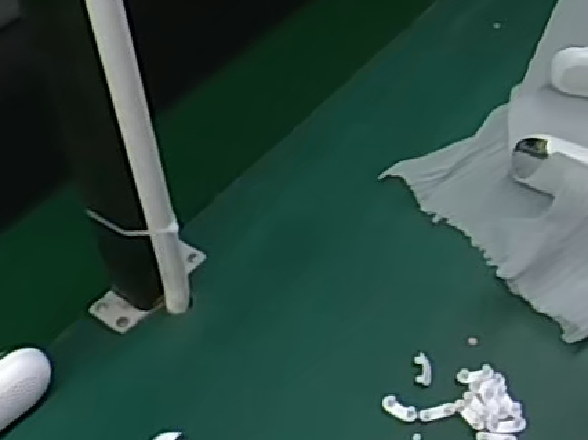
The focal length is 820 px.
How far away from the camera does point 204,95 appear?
1.170 m

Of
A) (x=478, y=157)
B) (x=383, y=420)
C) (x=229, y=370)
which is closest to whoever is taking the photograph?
(x=383, y=420)

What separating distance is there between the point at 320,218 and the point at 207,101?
471 millimetres

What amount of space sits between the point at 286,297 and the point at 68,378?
18.9 cm

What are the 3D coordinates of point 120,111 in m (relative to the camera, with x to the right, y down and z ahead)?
(-0.113, -0.071, 0.542)

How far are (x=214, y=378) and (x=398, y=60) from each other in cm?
39.4

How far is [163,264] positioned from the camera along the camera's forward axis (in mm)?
669

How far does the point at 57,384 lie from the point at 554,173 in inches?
17.12

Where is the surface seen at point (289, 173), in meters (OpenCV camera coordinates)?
(-0.004, -0.045, 0.781)

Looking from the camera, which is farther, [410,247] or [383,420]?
[410,247]

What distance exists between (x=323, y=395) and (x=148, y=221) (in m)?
0.192

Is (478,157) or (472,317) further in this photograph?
(478,157)

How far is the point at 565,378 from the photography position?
2.002 feet

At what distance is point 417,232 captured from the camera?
2.404 ft

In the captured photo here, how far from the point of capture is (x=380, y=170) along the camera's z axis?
767 millimetres

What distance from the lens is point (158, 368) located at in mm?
675

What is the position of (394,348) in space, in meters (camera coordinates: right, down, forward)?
(0.080, 0.103, 0.650)

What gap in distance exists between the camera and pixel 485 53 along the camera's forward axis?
34.17 inches

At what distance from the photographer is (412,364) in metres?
0.634

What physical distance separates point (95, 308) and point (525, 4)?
22.72 inches

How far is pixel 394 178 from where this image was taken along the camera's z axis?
762 millimetres

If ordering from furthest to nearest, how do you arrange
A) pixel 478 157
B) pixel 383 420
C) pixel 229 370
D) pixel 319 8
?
pixel 319 8 → pixel 478 157 → pixel 229 370 → pixel 383 420

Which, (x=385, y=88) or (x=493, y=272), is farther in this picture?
(x=385, y=88)
